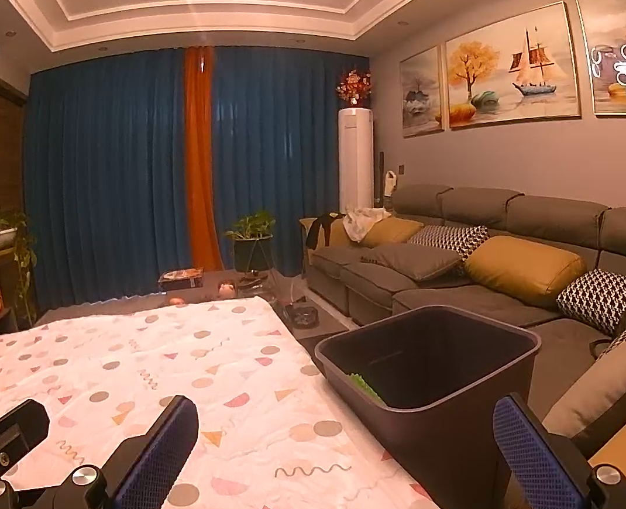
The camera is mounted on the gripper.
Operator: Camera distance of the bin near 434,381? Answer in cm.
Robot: Around 54.8 cm
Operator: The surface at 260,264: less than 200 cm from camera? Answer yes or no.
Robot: Yes
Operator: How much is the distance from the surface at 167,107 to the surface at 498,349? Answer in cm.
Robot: Around 355.6 cm
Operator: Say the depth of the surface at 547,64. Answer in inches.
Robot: Around 65.7 in
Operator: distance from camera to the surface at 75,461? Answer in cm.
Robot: Around 29.0 cm
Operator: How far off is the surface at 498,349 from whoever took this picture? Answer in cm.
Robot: Around 43.8 cm
